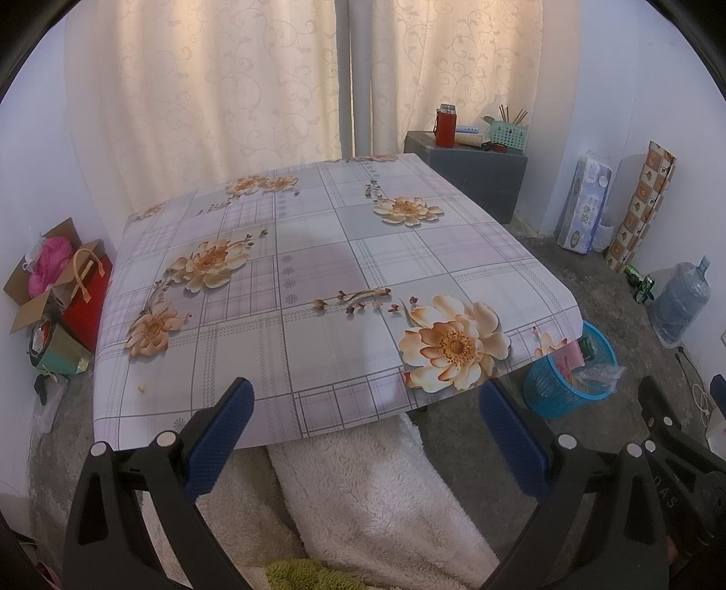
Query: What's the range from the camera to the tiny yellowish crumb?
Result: roughly 20.7 cm
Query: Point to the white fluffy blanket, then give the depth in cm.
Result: (372, 499), 17.6 cm
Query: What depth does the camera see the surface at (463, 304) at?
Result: roughly 28.1 cm
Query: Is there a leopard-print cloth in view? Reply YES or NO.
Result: NO
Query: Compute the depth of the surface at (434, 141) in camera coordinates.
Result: roughly 102.0 cm
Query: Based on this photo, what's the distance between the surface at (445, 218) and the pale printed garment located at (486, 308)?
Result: I don't see the pale printed garment anywhere in the frame.
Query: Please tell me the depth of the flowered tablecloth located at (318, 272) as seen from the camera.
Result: roughly 32.1 cm
